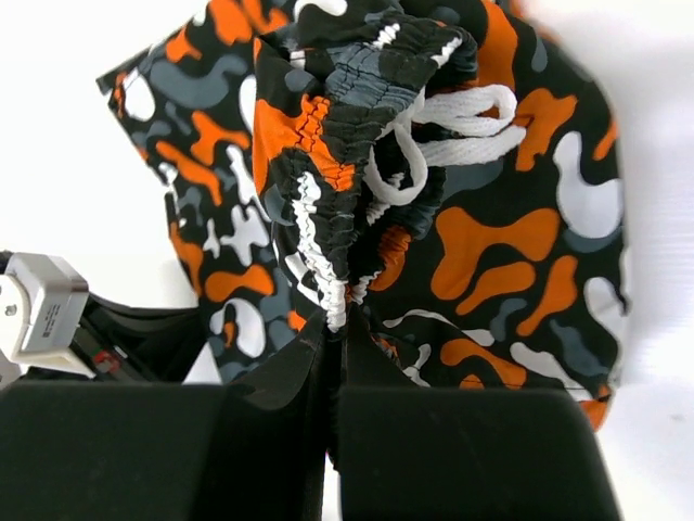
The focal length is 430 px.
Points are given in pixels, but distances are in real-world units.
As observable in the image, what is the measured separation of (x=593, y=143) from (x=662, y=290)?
9.4cm

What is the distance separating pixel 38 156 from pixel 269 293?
0.929 feet

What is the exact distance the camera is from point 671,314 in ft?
0.792

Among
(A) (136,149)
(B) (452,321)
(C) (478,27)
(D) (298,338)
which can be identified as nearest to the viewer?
(D) (298,338)

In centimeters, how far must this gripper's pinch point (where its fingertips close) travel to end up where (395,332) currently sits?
11.5

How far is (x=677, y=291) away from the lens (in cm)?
23.7

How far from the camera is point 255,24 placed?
255 millimetres

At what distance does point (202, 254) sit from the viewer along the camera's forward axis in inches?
13.66

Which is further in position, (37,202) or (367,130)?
(37,202)

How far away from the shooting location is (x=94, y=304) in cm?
27.9

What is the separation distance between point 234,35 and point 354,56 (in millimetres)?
181

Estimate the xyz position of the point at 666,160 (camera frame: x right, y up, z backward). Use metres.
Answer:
(0.161, 0.054, -0.220)

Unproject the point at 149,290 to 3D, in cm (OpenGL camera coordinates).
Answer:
(-19.1, -2.4, -40.4)

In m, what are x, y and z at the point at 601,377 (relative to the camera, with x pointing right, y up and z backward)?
(0.141, -0.064, -0.245)

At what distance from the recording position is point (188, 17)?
302mm

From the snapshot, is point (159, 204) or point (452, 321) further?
point (159, 204)

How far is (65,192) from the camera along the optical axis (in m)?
0.413

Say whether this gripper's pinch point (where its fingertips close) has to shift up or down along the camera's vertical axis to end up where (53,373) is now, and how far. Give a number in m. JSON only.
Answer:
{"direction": "down", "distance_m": 0.044}

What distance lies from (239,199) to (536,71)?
20.8 cm

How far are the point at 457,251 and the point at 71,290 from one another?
206 mm

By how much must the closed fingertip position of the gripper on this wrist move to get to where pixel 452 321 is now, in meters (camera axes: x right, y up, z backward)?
(0.064, -0.015, -0.108)

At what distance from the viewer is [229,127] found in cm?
29.3

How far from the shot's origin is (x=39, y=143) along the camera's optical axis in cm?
40.6

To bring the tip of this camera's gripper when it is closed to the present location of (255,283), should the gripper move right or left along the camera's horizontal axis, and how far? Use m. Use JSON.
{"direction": "left", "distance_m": 0.069}

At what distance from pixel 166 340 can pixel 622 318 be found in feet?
0.981

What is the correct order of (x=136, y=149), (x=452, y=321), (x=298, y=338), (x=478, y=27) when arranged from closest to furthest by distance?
(x=298, y=338)
(x=478, y=27)
(x=452, y=321)
(x=136, y=149)

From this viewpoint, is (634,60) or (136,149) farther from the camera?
(136,149)
